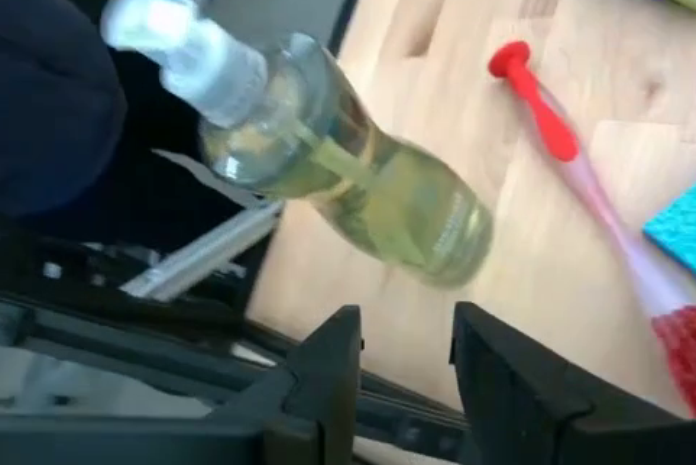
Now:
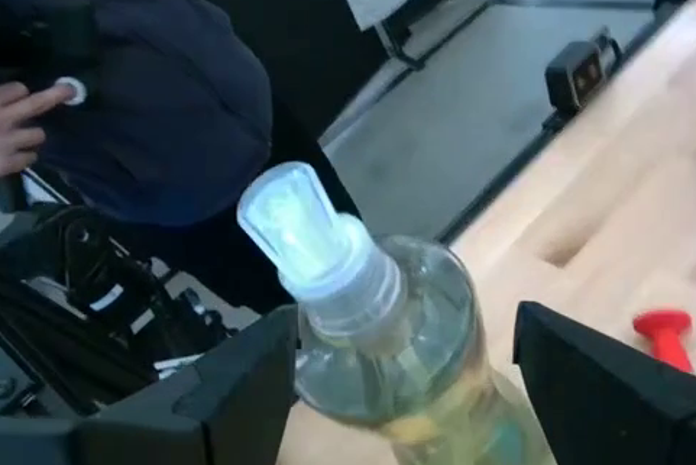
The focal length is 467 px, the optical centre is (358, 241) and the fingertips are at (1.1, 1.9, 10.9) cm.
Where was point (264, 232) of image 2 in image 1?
[138, 50]
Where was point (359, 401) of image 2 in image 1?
[269, 169]
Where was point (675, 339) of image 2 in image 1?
[522, 67]
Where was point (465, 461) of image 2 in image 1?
[391, 212]
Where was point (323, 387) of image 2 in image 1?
[242, 172]
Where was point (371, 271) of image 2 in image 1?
[236, 57]
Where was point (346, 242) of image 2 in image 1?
[204, 40]
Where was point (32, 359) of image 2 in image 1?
[13, 299]
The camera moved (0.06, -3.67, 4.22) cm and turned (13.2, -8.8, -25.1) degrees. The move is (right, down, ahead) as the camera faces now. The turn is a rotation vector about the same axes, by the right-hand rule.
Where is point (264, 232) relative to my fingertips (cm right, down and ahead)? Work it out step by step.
Match in image 1: (138, 50)
Lens distortion: small
With the camera's turn undone = (138, 50) rotated by (-13.2, 8.8, 25.1) degrees = (298, 119)
Disparity in y = 119 − 232 = -113 px
Pixels from centre = 119 − 241 = -122 px
Depth = (focal length × move down − pixels from centre × move ahead) / disparity = (467 × (-3.67) − (-122) × 4.22) / (-113) = (-1713.89 − (-514.84)) / (-113) = -1199.05 / (-113) = 10.6 cm
Right of the camera = (x − centre x) × depth / focal length = (264 − 358) × 10.6 / 467 = -2.1 cm
Down from the camera = (y − centre y) × depth / focal length = (232 − 241) × 10.6 / 467 = -0.2 cm
From the fingertips = (right, down, depth) − fingertips = (-2.1, -0.2, 10.6) − (1.1, 1.9, 10.9) = (-3.2, -2.1, -0.3) cm
Would the fingertips close on that exact spot? no
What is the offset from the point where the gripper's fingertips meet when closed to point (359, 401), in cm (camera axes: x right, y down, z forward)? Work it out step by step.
Match in image 1: (269, 169)
Lens distortion: small
With the camera's turn undone = (269, 169) rotated by (-13.2, 8.8, 25.1) degrees = (355, 260)
Disparity in y = 260 − 401 = -141 px
Pixels from centre = 260 − 241 = 19 px
Depth = (focal length × move down − pixels from centre × move ahead) / disparity = (467 × (-3.67) − 19 × 4.22) / (-141) = (-1713.89 − 80.18) / (-141) = -1794.07 / (-141) = 12.7 cm
Right of the camera = (x − centre x) × depth / focal length = (359 − 358) × 12.7 / 467 = 0.0 cm
Down from the camera = (y − centre y) × depth / focal length = (401 − 241) × 12.7 / 467 = 4.4 cm
From the fingertips = (right, down, depth) − fingertips = (0.0, 4.4, 12.7) − (1.1, 1.9, 10.9) = (-1.1, 2.5, 1.8) cm
Would the fingertips close on that exact spot? no
